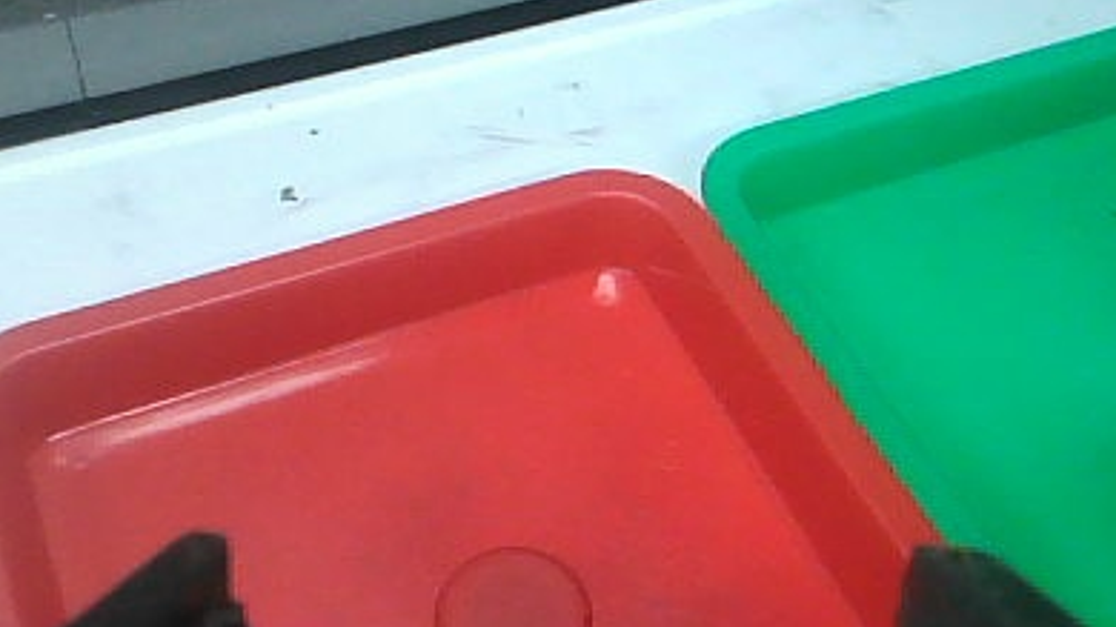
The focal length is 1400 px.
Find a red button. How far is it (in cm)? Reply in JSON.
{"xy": [513, 616], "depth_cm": 33.7}
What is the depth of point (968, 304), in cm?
51.8
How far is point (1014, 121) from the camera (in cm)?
57.2
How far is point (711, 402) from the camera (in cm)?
47.8
